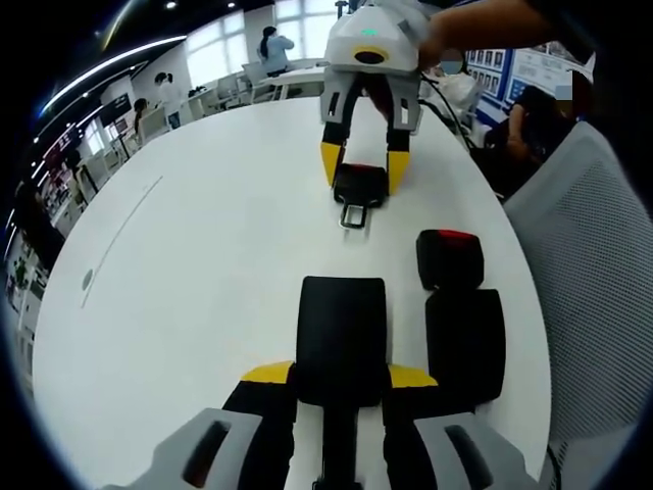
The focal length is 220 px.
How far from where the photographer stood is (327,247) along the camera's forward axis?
0.604 feet

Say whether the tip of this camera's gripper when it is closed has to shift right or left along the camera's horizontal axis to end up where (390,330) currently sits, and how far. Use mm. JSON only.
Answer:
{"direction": "right", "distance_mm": 33}

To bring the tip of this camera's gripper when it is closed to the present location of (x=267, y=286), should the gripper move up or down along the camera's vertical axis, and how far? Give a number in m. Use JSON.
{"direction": "up", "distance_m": 0.039}

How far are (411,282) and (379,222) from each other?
0.221 ft

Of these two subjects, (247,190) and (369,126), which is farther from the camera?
(369,126)

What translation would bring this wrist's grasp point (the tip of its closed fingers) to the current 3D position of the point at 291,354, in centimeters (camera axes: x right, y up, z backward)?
(-3.4, -0.4, -1.9)

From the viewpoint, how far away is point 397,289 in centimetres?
16.0

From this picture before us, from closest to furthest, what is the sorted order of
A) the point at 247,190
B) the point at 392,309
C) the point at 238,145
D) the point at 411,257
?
1. the point at 392,309
2. the point at 411,257
3. the point at 247,190
4. the point at 238,145

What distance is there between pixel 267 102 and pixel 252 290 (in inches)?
25.25

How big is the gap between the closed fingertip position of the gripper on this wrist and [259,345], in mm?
62

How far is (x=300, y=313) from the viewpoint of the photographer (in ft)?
0.398

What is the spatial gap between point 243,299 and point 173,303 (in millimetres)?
75

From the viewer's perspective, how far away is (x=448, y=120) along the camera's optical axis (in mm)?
1065

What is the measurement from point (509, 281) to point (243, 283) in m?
0.242

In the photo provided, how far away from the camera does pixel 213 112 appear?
73.65 inches

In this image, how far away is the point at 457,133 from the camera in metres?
1.087

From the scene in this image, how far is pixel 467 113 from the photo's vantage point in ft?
3.377

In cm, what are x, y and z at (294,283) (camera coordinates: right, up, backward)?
(-3.3, -1.7, -16.5)

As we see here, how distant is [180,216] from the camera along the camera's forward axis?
21.9 cm

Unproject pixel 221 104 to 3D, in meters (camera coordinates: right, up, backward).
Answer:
(-1.393, 1.895, -1.841)

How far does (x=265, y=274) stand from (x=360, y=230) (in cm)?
9.1

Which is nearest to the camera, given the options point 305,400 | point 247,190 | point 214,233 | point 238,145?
point 305,400

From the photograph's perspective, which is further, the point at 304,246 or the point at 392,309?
the point at 304,246

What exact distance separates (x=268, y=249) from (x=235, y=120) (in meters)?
0.478

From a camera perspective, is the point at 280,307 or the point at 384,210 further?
the point at 384,210

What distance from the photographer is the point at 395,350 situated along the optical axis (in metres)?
0.135

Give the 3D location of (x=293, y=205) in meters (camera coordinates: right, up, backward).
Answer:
(-0.045, 0.057, -0.215)
